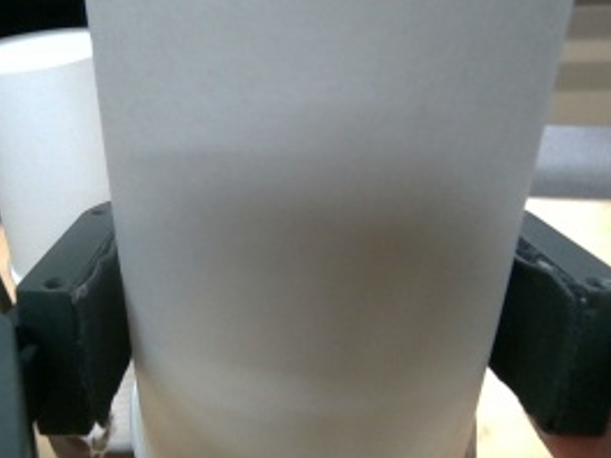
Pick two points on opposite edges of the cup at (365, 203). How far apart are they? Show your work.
Physical size ≈ 5.1 cm
Opposite edges: (114, 203), (521, 203)
Size in the image = 521 − 114 = 407 px
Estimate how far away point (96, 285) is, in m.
0.073
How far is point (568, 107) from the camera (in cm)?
138.0
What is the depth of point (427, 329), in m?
0.061
